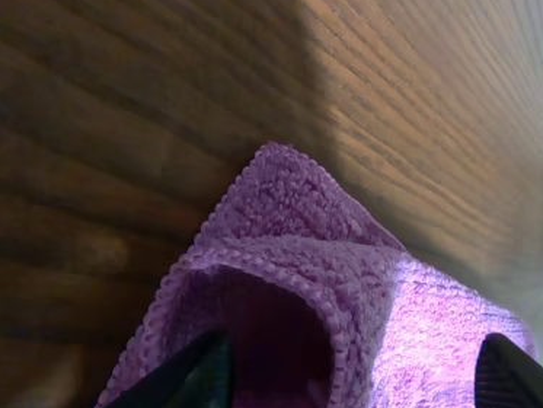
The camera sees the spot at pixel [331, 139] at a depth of 14 centimetres.
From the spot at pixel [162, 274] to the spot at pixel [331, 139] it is 6 centimetres.
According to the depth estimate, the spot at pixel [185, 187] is 11 centimetres from the camera.
